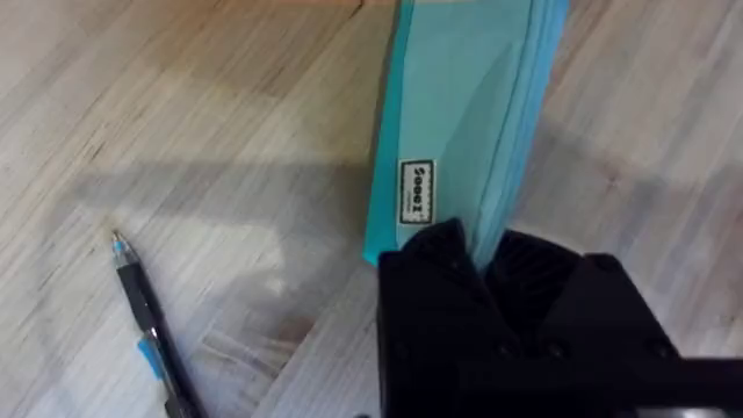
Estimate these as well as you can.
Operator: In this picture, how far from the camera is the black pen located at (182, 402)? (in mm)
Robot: approx. 214mm
